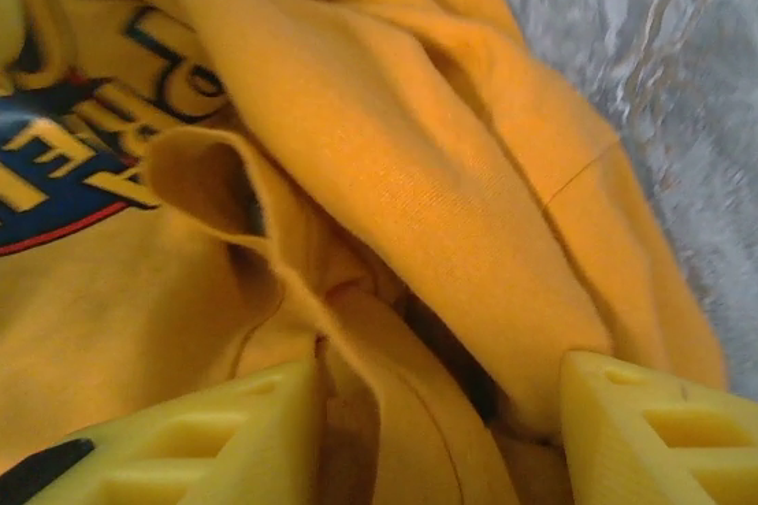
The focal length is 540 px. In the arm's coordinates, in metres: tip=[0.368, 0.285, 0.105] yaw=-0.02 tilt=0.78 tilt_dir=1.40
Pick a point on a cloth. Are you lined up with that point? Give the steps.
Cloth: pixel (293, 45)
Where the gripper would land, going straight down: (441, 381)
Offset right in the image ≈ -0.029 m
Offset up in the image ≈ 0.063 m
Image right, in the arm's axes = (cos(yaw), sin(yaw)) = (cos(-0.02), sin(-0.02)) = (1.000, -0.020)
Image up, in the arm's axes = (-sin(yaw), cos(yaw)) = (0.020, 1.000)
Move = offset right × image right + offset up × image up = -0.029 × (1.000, -0.020) + 0.063 × (0.020, 1.000) = (-0.028, 0.064) m
Goal = tip + move = (0.368, 0.285) + (-0.028, 0.064) = (0.340, 0.349) m
Length of the move = √((-0.028)² + 0.064²) = 0.070 m
Lined up (within 0.02 m)? 0.070 ≥ 0.02, so no
